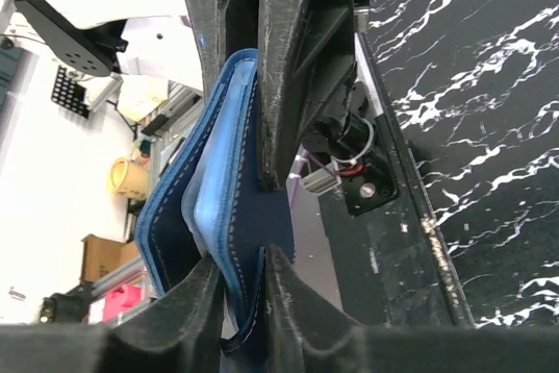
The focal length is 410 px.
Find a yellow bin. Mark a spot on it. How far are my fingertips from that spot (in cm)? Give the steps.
Where the fingertips would meet: pixel (245, 254), depth ≈ 14.9 cm
Yellow bin: pixel (127, 177), depth ≈ 255.8 cm
Forward = object depth - fingertip depth = 255.8 - 14.9 = 240.9 cm
Right of the fingertips ≈ -76.2 cm
Down from the fingertips ≈ -16.0 cm
Distance = sqrt(forward^2 + right^2 + down^2) = sqrt(240.9^2 + (-76.2)^2 + (-16.0)^2) = 253.2 cm
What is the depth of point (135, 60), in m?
0.42
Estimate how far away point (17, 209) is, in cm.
218.1
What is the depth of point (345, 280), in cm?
50.2
